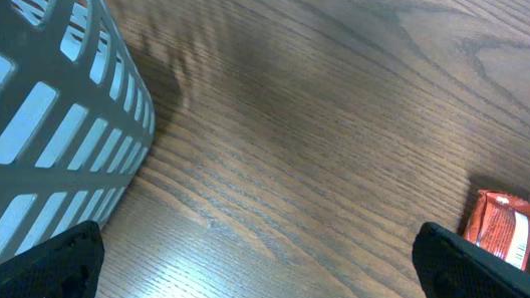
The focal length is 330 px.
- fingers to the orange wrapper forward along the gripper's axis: 11.7 centimeters.
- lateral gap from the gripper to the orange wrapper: 19.1 centimeters to the right.
